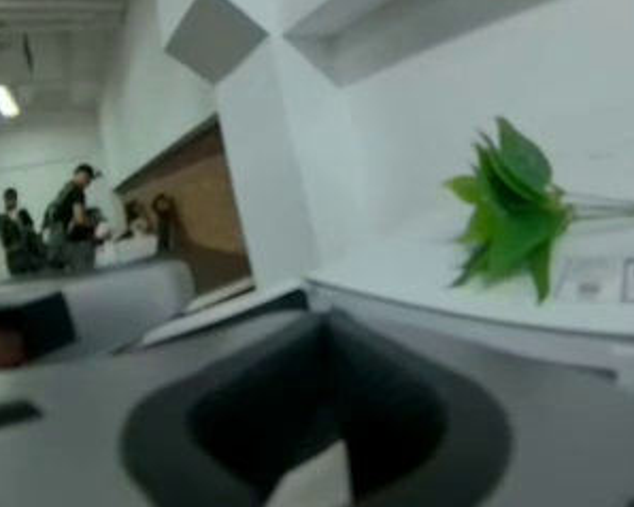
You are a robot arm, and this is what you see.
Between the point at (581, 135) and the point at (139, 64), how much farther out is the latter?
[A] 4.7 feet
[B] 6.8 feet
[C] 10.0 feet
A
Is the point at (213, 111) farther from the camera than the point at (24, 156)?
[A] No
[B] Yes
A
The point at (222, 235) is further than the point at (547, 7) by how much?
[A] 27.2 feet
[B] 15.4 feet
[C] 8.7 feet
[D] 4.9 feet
D
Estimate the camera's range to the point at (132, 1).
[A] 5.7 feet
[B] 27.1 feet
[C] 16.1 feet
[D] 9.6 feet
A
